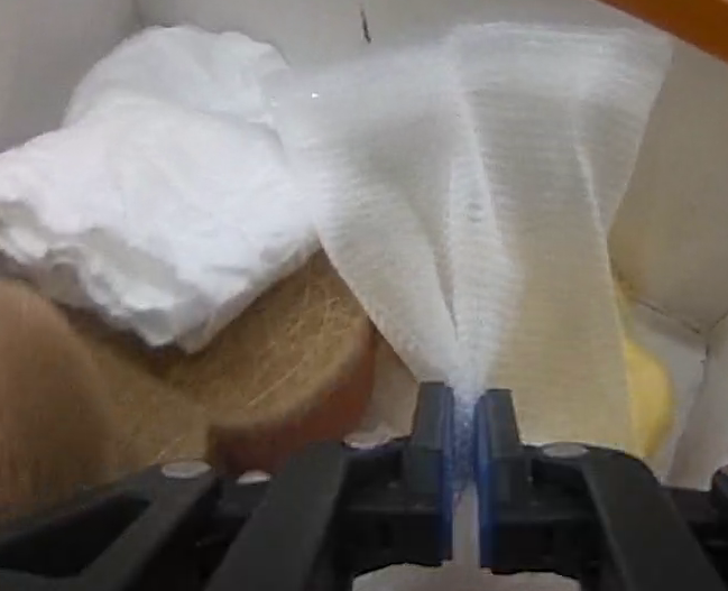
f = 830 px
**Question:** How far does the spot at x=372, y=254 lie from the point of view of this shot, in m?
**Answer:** 0.150 meters

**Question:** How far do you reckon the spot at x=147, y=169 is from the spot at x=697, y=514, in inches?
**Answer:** 5.1 inches

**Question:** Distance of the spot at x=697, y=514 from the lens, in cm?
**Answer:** 8.1 centimeters

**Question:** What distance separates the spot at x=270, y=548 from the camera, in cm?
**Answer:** 7.5 centimeters

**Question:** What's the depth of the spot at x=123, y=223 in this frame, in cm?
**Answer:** 15.8 centimeters

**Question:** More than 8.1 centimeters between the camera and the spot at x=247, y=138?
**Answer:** yes

